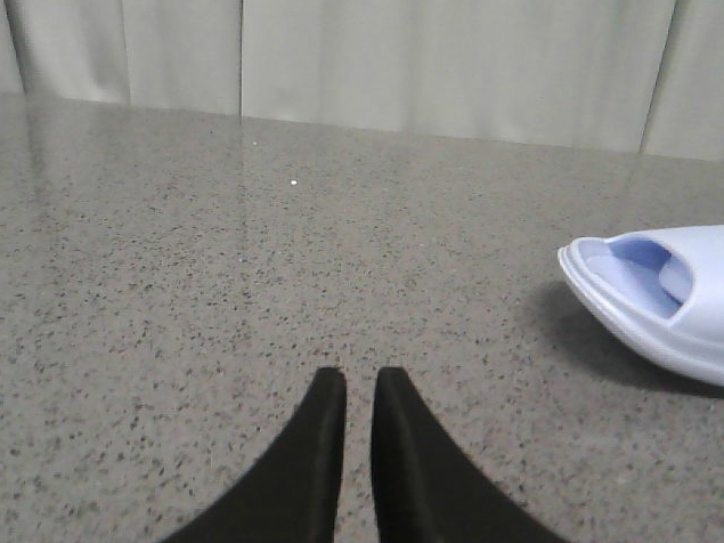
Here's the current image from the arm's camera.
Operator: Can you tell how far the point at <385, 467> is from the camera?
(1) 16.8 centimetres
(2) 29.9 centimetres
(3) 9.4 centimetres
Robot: (3) 9.4 centimetres
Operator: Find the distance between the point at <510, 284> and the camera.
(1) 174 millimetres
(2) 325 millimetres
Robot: (2) 325 millimetres
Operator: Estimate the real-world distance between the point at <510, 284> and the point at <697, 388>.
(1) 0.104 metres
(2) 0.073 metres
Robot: (1) 0.104 metres
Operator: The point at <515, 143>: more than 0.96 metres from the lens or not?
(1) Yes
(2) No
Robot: (2) No
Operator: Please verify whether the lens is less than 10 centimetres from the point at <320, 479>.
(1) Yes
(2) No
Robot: (1) Yes
